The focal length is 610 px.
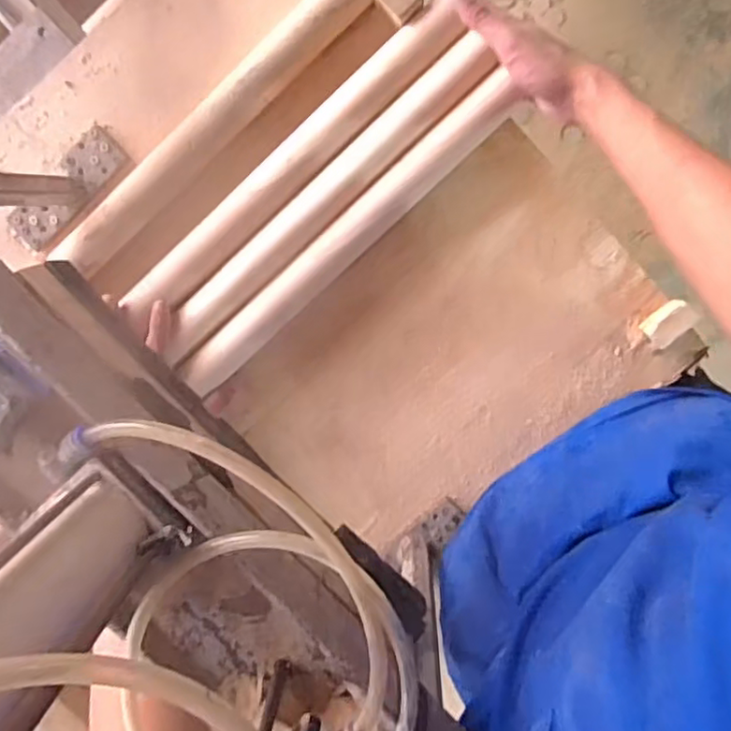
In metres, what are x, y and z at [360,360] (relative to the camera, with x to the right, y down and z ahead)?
(-0.003, -0.009, 0.613)

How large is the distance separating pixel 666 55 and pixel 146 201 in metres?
1.26

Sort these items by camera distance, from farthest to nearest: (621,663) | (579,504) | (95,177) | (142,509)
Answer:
1. (95,177)
2. (579,504)
3. (142,509)
4. (621,663)

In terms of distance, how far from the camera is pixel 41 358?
329mm

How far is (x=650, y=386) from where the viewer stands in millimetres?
589

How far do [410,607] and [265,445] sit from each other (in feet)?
0.70

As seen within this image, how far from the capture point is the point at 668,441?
500mm

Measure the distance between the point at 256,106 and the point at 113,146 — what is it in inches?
5.80

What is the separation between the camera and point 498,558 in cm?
52.7

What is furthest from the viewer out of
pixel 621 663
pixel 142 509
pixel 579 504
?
pixel 579 504

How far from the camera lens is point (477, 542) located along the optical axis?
0.56 meters

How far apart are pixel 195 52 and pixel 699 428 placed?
558mm

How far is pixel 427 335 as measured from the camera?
0.59m

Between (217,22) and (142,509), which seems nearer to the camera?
(142,509)

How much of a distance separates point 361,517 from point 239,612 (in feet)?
0.88

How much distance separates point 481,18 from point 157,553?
0.42 meters

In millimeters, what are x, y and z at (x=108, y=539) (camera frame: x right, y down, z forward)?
(-119, 78, 309)

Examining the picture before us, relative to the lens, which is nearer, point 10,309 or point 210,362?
point 10,309

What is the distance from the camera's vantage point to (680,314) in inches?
21.09

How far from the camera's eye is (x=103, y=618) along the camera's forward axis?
0.29 m

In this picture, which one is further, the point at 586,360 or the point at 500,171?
the point at 586,360

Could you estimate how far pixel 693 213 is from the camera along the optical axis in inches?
14.60

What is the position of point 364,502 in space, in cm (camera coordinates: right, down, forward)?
(0.2, 13.0, 63.7)
